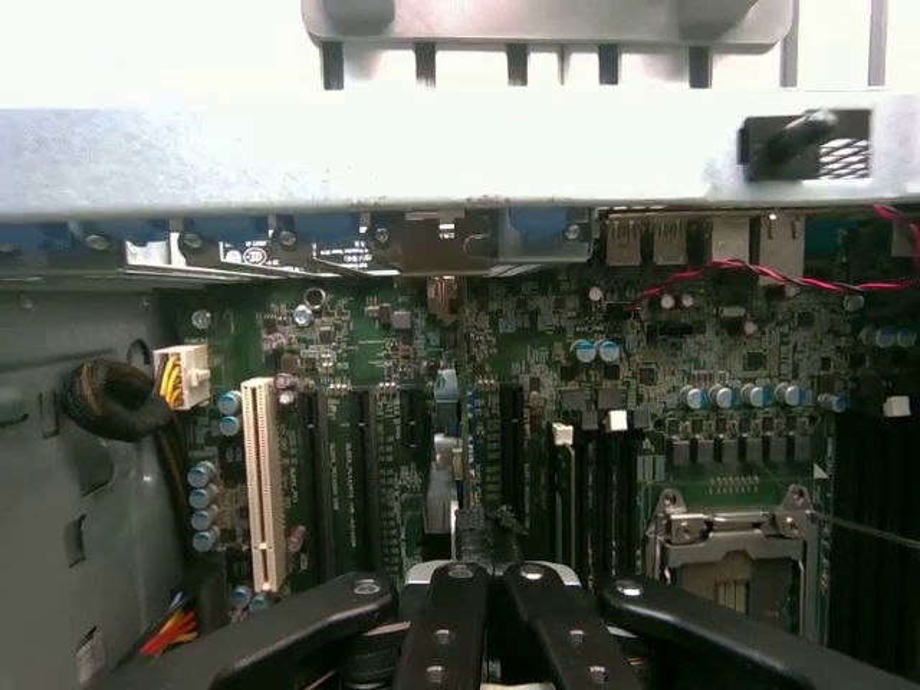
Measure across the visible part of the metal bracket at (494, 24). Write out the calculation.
True size ≈ 20.7 cm
Endpoints: (305, 24), (791, 24)
Size in pixels = 791 - 305 = 486 px
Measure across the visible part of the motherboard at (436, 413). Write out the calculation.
True size ≈ 26.4 cm
Endpoints: (208, 405), (834, 428)
Size in pixels = sqrt((834 - 208)^2 + (428 - 405)^2) = 626 px
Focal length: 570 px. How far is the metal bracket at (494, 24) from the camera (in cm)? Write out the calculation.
Distance = focal length * true size / size in pixels = 570 * 20.7 / 486 = 24.3 cm
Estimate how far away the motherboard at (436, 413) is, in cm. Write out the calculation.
Distance = focal length * true size / size in pixels = 570 * 26.4 / 626 = 24.0 cm
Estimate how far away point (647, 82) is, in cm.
24.5
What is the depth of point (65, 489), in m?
0.17
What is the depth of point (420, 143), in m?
0.08
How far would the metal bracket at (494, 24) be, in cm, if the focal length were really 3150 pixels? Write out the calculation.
Distance = focal length * true size / size in pixels = 3150 * 20.7 / 486 = 134.2 cm
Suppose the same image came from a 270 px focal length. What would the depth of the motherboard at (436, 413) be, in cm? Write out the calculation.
Distance = focal length * true size / size in pixels = 270 * 26.4 / 626 = 11.4 cm
